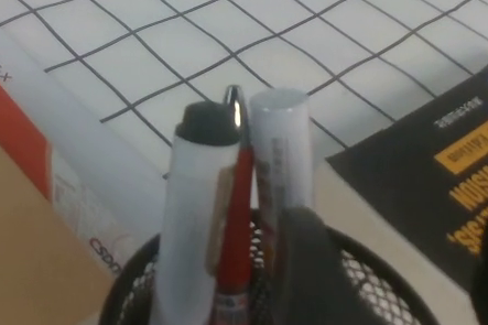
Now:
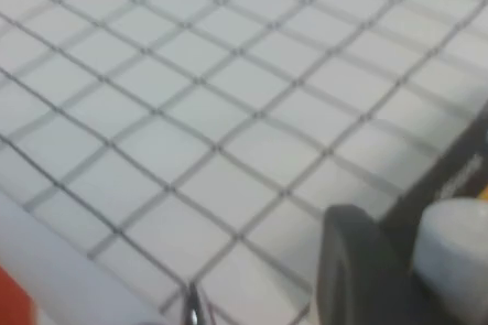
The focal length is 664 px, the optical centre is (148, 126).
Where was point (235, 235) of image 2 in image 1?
hidden
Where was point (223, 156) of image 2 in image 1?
[238, 63]
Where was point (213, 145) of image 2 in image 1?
[230, 52]
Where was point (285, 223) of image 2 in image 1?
hidden
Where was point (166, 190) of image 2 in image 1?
[181, 81]
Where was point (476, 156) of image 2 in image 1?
[476, 100]
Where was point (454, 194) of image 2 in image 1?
[451, 125]
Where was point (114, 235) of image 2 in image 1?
[126, 108]
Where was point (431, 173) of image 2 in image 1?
[431, 107]
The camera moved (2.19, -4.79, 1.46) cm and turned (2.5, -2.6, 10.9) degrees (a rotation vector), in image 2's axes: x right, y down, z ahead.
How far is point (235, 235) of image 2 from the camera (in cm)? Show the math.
Same point in image 1: hidden, so can't triangulate
Depth by eye ≈ 32.9 cm
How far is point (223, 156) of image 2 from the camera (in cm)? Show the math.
Same point in image 1: (238, 63)
Lens distortion: small
With the camera's turn undone = (238, 63) rotated by (-2.5, 2.6, -10.9) degrees = (257, 73)
Shift in y = 73 - 156 = -83 px
Pixels from centre = 73 - 126 = -53 px
Depth = (focal length × move down - pixels from centre × move ahead) / shift = (664 × (-4.79) - (-53) × 1.46) / (-83) = (-3180.56 - (-77.38)) / (-83) = -3103.18 / (-83) = 37.4 cm
